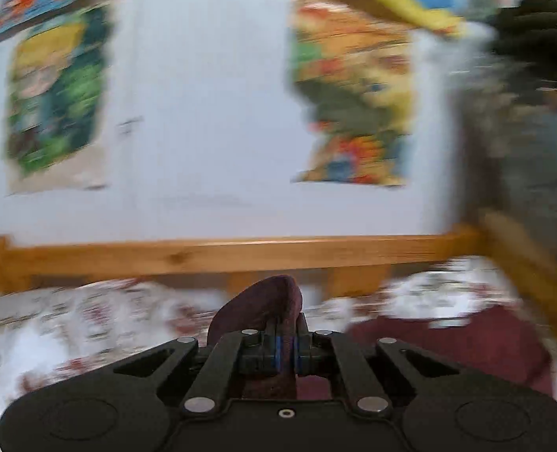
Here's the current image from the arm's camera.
Give the depth of the point at [72, 178] relative to the camera. (in mm) Roughly is fine. Just the number.
466

How far does the camera sit from the point at [436, 169]? (in mm) Roughly is fine. Just the number.
598

How far is the point at [427, 98] from me, looking through this camera? (in mm) Roughly is fine. Just the number.
547

